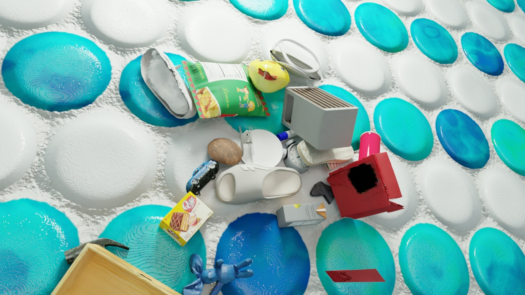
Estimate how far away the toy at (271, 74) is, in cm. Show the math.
Endpoints: (249, 75), (289, 76)
Actual span ≈ 12.7 cm
Apparent span = √((289 − 249)² + (76 − 75)²) = 40 px
Focal length ≈ 380 px
Distance from the camera = focal length × actual span ÷ apparent span = 380 × 12.7 ÷ 40 = 120.7 cm
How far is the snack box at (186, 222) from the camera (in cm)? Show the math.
Endpoints: (201, 200), (169, 236)
Actual span ≈ 12.0 cm
Apparent span = √((201 − 169)² + (236 − 200)²) = 48 px
Distance from the camera = focal length × actual span ÷ apparent span = 380 × 12.0 ÷ 48 = 95.0 cm
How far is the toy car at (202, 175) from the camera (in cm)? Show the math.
Endpoints: (217, 161), (187, 192)
Actual span ≈ 11.4 cm
Apparent span = √((217 − 187)² + (192 − 161)²) = 43 px
Distance from the camera = focal length × actual span ÷ apparent span = 380 × 11.4 ÷ 43 = 100.7 cm
